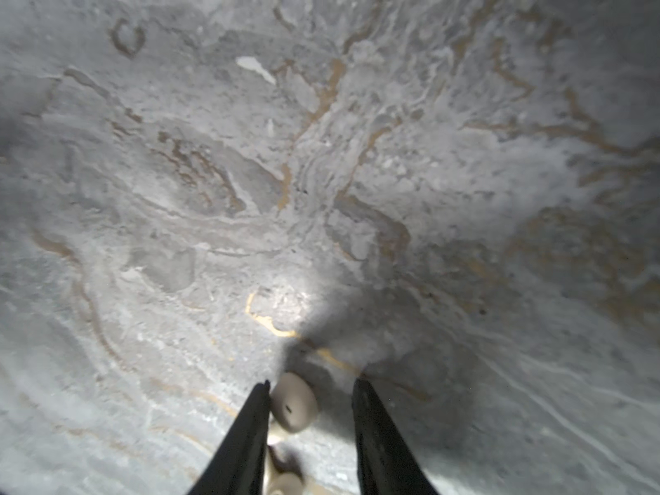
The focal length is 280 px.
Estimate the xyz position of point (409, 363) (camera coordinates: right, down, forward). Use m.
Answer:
(0.026, 0.035, 0.093)

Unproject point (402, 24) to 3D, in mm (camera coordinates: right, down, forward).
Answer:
(19, -57, 75)

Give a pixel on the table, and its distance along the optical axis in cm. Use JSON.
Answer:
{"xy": [359, 171], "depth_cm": 8.5}

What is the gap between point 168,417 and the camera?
122 mm

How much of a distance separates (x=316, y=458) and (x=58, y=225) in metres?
0.14

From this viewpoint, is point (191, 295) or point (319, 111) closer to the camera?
point (319, 111)

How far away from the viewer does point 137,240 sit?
107mm

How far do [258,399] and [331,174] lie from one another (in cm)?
6.8

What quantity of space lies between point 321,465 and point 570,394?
8.6cm

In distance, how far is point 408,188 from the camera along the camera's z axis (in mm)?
83

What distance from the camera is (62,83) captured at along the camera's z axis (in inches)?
3.95

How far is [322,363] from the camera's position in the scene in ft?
0.33

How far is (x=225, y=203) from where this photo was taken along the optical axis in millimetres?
96

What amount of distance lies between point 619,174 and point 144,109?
0.14 meters

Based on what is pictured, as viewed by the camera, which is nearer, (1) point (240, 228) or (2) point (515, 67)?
(2) point (515, 67)

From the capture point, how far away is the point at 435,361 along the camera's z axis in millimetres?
91

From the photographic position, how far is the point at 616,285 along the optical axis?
0.254 feet

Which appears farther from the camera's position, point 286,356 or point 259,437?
point 286,356
